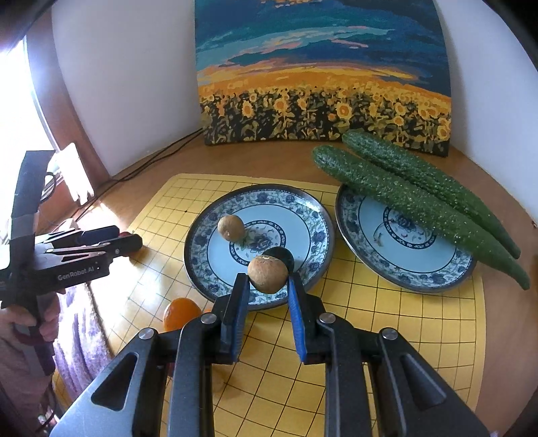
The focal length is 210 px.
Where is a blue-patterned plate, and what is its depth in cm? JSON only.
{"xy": [282, 216], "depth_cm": 22.2}
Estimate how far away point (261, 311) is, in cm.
16.1
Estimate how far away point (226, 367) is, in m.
0.132
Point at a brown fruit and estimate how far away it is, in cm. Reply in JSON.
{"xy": [268, 272], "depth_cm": 11.4}
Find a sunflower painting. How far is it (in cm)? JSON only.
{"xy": [282, 69], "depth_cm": 28.3}
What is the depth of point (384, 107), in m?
0.270
